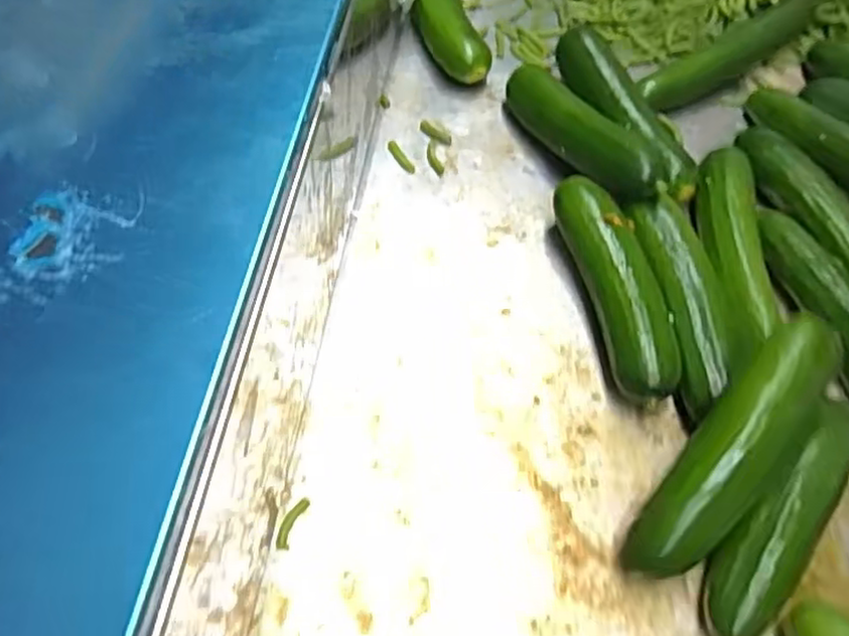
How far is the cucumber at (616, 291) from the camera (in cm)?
37.7
